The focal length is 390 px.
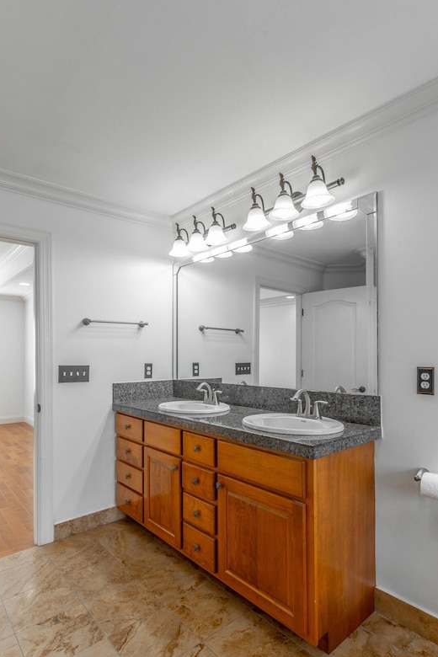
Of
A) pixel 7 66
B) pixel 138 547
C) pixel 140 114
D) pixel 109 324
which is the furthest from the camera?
pixel 109 324

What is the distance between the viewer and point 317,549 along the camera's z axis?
4.67ft

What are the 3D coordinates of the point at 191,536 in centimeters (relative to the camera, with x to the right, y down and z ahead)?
(-15, 112, 202)

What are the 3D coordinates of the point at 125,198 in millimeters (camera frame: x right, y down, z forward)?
(-651, -904, 2767)

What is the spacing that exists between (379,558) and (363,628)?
11.6 inches

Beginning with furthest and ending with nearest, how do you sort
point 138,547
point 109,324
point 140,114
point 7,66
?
point 109,324
point 138,547
point 140,114
point 7,66

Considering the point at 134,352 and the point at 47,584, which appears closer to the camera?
the point at 47,584

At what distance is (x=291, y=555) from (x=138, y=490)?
1.31 m

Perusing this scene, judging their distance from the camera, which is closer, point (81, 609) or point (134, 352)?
point (81, 609)

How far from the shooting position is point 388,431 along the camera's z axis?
1.75 m

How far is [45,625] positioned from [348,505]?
146 cm

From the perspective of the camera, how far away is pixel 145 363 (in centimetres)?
295

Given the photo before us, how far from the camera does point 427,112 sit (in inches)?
67.1

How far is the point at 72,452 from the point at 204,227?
5.88 feet

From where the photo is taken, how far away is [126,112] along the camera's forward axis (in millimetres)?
1849

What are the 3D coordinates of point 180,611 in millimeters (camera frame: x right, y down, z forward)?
(-181, 1339, 1755)

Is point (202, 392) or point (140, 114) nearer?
point (140, 114)

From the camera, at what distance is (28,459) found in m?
4.38

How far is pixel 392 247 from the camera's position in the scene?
5.93 ft

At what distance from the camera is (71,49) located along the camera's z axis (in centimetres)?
148

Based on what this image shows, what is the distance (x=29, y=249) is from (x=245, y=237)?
280 centimetres

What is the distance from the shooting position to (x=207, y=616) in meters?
1.73

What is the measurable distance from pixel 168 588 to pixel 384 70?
8.39 ft
